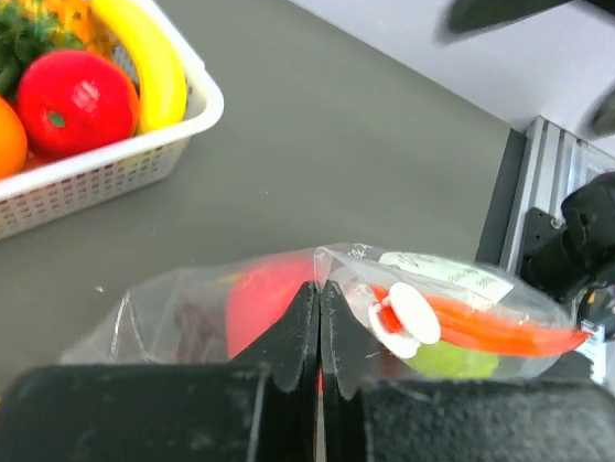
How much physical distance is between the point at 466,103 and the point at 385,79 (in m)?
0.13

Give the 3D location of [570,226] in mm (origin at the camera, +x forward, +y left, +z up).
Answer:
(410, -256, 4)

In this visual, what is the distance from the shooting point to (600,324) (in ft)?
1.57

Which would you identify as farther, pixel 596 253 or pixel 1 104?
pixel 596 253

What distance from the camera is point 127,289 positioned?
1.186 ft

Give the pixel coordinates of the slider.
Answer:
(403, 314)

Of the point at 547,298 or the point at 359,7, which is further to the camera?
the point at 359,7

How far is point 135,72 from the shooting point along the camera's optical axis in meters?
0.36

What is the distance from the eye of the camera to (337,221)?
1.508 feet

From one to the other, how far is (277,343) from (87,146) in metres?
0.27

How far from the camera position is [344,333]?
0.10m

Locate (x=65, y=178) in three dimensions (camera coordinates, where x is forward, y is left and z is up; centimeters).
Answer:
(29.0, 16.2, 3.5)

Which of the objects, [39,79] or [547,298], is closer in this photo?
[39,79]

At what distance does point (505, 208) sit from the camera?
1.802ft

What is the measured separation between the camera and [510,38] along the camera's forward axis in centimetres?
61.5

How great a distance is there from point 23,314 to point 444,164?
1.576 ft

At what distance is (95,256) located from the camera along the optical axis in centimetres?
36.9
